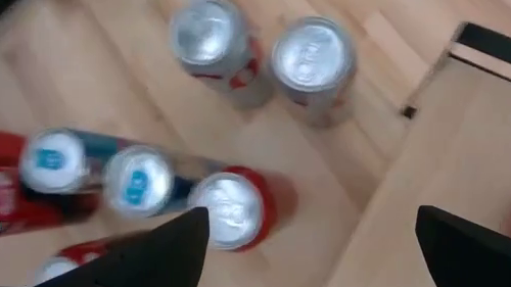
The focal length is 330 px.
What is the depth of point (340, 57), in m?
0.226
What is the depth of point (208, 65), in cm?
24.7
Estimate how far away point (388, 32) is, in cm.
34.1
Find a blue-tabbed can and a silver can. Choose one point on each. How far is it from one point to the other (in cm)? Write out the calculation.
Blue-tabbed can: pixel (66, 155), depth ~ 25.1 cm
Silver can: pixel (225, 193), depth ~ 23.4 cm
Offset across the image ~ 12.7 cm
Depth offset = 25.1 - 23.4 = 1.7 cm
Total distance = sqrt(offset across the image**2 + depth offset**2) = sqrt(12.7**2 + 1.7**2) = 12.8 cm
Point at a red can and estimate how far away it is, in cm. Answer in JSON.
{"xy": [5, 209], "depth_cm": 28.4}
